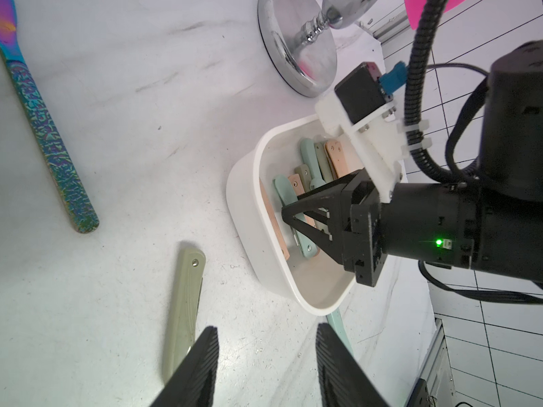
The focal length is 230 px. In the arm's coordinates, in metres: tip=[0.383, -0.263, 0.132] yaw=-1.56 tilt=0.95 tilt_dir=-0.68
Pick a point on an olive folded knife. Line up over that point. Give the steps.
Olive folded knife: pixel (185, 310)
Going straight down, the gripper lands at: (259, 333)
Offset right in the picture ≈ 0.013 m, ignoring height (the point only appears left of the landing spot because of the viewpoint)
Offset up in the picture ≈ -0.008 m, ignoring height (the point only appears above the landing spot because of the viewpoint)
Picture right, in the arm's axes = (cos(yaw), sin(yaw)) = (cos(-1.56), sin(-1.56)) = (0.011, -1.000)
Picture up, in the arm's axes = (-sin(yaw), cos(yaw)) = (1.000, 0.011)
Move = offset right × picture right + offset up × picture up = 0.013 × (0.011, -1.000) + (-0.008) × (1.000, 0.011) = (-0.008, -0.013) m
New position = tip + move = (0.383, -0.263) + (-0.008, -0.013) = (0.375, -0.276) m
Distance to move = √((-0.008)² + (-0.013)²) = 0.015 m
Lined up before moving (within 0.02 m)? 0.015 < 0.02, so yes
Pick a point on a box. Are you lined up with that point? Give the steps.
Box: pixel (238, 197)
Going straight down, the gripper lands at: (259, 333)
Offset right in the picture ≈ 0.043 m, ignoring height (the point only appears left of the landing spot because of the viewpoint)
Offset up in the picture ≈ 0.076 m
Picture right, in the arm's axes = (cos(yaw), sin(yaw)) = (cos(-1.56), sin(-1.56)) = (0.011, -1.000)
Picture up, in the arm's axes = (-sin(yaw), cos(yaw)) = (1.000, 0.011)
Move = offset right × picture right + offset up × picture up = 0.043 × (0.011, -1.000) + 0.076 × (1.000, 0.011) = (0.076, -0.042) m
New position = tip + move = (0.383, -0.263) + (0.076, -0.042) = (0.459, -0.305) m
Distance to move = √(0.076² + (-0.042)²) = 0.087 m
Lined up (within 0.02 m)? 0.087 ≥ 0.02, so no
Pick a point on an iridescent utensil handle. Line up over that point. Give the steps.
Iridescent utensil handle: pixel (45, 131)
Going straight down, the gripper lands at: (259, 333)
Offset right in the picture ≈ -0.083 m
Offset up in the picture ≈ 0.102 m
Picture right, in the arm's axes = (cos(yaw), sin(yaw)) = (cos(-1.56), sin(-1.56)) = (0.011, -1.000)
Picture up, in the arm's axes = (-sin(yaw), cos(yaw)) = (1.000, 0.011)
Move = offset right × picture right + offset up × picture up = -0.083 × (0.011, -1.000) + 0.102 × (1.000, 0.011) = (0.101, 0.084) m
New position = tip + move = (0.383, -0.263) + (0.101, 0.084) = (0.484, -0.179) m
Distance to move = √(0.101² + 0.084²) = 0.131 m
Lined up before moving (within 0.02 m)? 0.131 ≥ 0.02, so no
